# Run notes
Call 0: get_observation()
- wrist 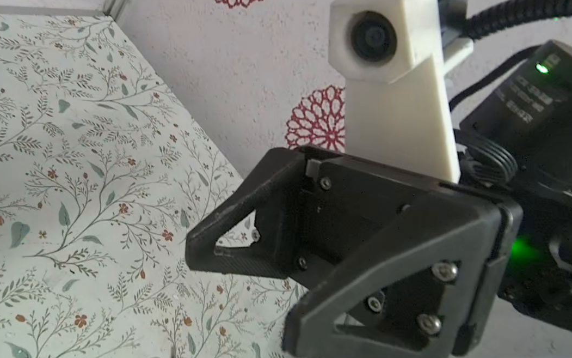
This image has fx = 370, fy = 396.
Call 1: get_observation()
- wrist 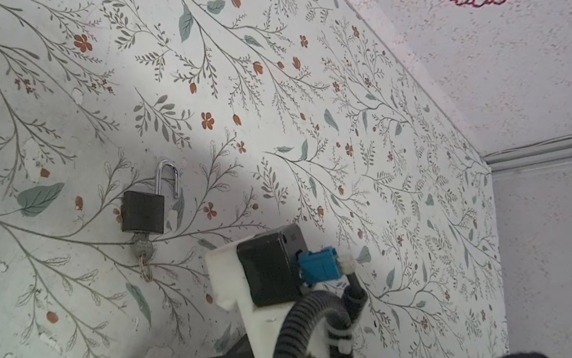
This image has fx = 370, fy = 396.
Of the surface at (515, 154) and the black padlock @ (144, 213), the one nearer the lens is the black padlock @ (144, 213).
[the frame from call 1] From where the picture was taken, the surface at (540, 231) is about 89.9 cm away.
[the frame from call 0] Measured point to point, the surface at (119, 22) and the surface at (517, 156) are 81.5 cm apart.
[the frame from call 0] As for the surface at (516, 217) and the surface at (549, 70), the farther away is the surface at (549, 70).
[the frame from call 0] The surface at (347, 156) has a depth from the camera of 20.6 cm.
